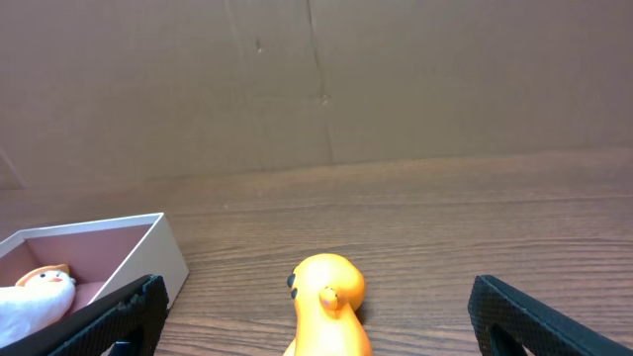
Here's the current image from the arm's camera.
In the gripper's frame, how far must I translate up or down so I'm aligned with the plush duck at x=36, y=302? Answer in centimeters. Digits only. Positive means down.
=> 17.1
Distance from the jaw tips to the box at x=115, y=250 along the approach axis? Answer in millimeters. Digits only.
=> 250
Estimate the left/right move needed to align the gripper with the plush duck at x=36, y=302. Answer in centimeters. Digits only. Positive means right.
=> -27.4
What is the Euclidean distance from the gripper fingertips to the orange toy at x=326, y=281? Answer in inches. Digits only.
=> 7.5
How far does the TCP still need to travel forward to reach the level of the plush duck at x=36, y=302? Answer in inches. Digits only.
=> 6.3
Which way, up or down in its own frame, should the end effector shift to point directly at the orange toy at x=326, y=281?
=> down
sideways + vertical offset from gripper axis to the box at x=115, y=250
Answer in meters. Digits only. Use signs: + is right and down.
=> (-0.250, 0.178)
